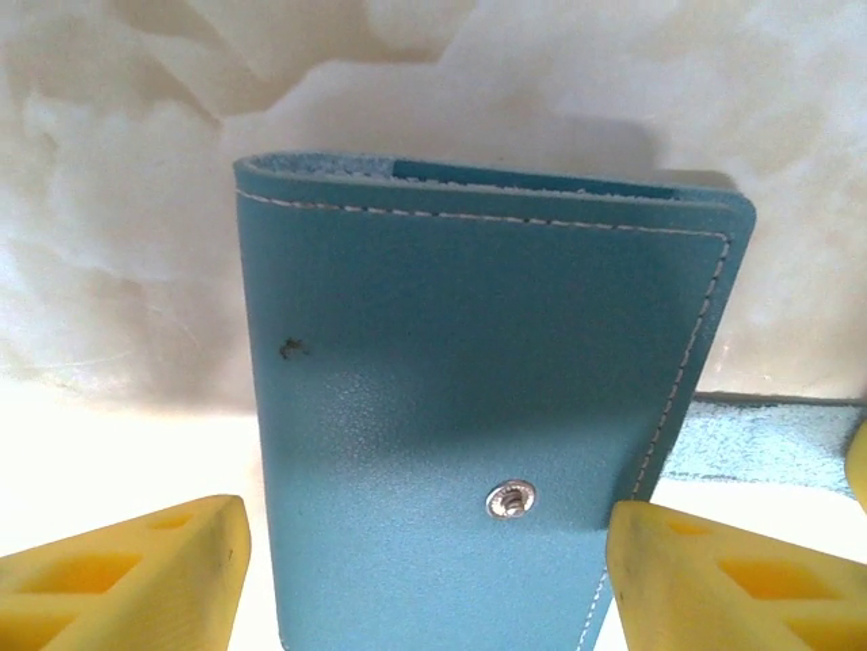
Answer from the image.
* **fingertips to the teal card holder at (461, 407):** 2.6 centimeters.
